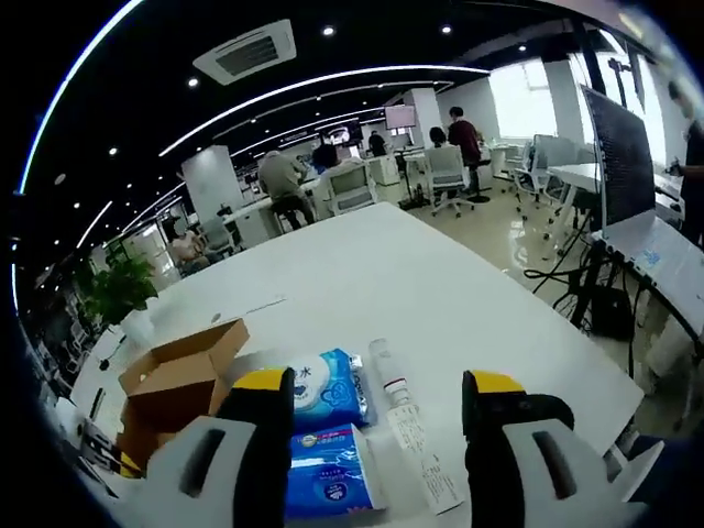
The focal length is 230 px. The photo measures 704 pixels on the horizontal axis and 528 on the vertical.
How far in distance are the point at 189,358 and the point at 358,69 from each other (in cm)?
436.2

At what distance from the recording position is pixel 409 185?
3.417 metres

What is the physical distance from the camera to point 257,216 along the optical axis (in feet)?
9.334

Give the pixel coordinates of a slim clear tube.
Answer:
[388,374]

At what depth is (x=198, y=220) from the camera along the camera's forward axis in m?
4.358

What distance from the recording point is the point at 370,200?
233.7cm

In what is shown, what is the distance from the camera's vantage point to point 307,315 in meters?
0.463

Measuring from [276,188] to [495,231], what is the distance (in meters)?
2.477

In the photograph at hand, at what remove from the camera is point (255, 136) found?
4.641 metres

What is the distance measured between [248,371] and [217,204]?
5502 millimetres

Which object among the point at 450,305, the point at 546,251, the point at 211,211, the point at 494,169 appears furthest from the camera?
the point at 211,211

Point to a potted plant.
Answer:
[116, 292]

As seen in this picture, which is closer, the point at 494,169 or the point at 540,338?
the point at 540,338

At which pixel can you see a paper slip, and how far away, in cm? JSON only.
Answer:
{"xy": [424, 457], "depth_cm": 14.6}

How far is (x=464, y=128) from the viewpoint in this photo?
2.485 metres

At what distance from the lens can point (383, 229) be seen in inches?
30.75

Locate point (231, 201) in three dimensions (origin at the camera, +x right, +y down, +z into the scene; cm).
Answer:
(-320.9, -155.7, 463.3)

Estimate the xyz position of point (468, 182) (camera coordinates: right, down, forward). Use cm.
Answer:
(124.7, -107.0, 256.2)

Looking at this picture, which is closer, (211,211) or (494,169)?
(494,169)

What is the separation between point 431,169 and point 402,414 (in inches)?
114.00
